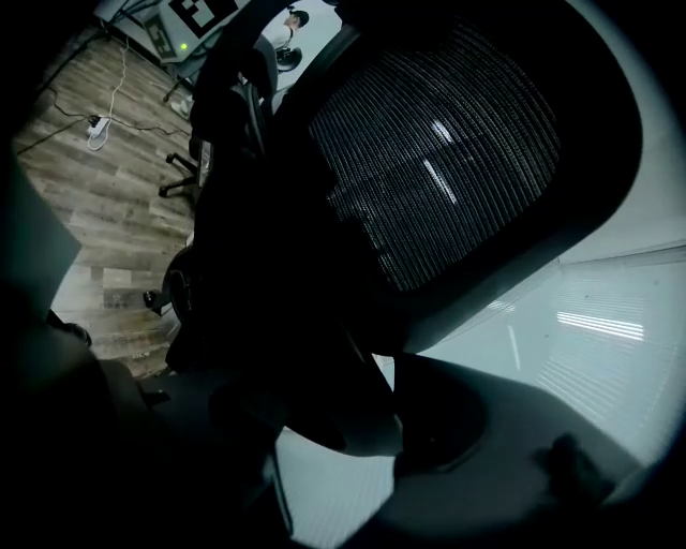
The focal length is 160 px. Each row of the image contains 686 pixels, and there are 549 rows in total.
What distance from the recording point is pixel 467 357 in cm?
63.0

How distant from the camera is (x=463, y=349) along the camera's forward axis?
2.351 ft

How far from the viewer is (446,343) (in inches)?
33.85

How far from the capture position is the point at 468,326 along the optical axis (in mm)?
892
